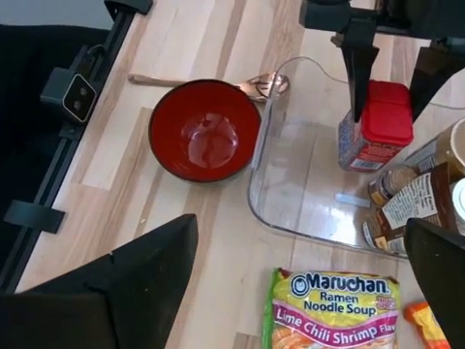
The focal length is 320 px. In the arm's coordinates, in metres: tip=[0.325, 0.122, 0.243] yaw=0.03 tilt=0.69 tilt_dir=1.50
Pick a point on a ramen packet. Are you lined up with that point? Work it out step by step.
Ramen packet: pixel (332, 310)
Spot straight below the gripper: (263, 266)
Gap right in the picture ≈ 0.066 m
Gap up in the picture ≈ -0.043 m
Picture right, in the arm's axes = (cos(yaw), sin(yaw)) = (cos(0.03), sin(0.03)) = (1.000, 0.030)
Picture up, in the arm's axes = (-sin(yaw), cos(yaw)) = (-0.030, 1.000)
Move = gap right × picture right + gap up × picture up = 0.066 × (1.000, 0.030) + (-0.043) × (-0.030, 1.000) = (0.067, -0.041) m
Target = tip + move = (0.325, 0.122) + (0.067, -0.041) = (0.392, 0.081) m
Length of the move = √(0.067² + (-0.041)²) = 0.079 m
Lined up (within 0.02 m)? 0.079 ≥ 0.02, so no
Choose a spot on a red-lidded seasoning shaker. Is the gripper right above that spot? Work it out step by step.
Red-lidded seasoning shaker: pixel (376, 127)
Spot straight below the gripper: (263, 266)
Gap right in the picture ≈ 0.091 m
Gap up in the picture ≈ 0.114 m
Picture right, in the arm's axes = (cos(yaw), sin(yaw)) = (cos(0.03), sin(0.03)) = (1.000, 0.030)
Picture up, in the arm's axes = (-sin(yaw), cos(yaw)) = (-0.030, 1.000)
Move = gap right × picture right + gap up × picture up = 0.091 × (1.000, 0.030) + 0.114 × (-0.030, 1.000) = (0.088, 0.117) m
Target = tip + move = (0.325, 0.122) + (0.088, 0.117) = (0.413, 0.239) m
Length of the move = √(0.088² + 0.117²) = 0.146 m
Lined up (within 0.02 m)? 0.146 ≥ 0.02, so no
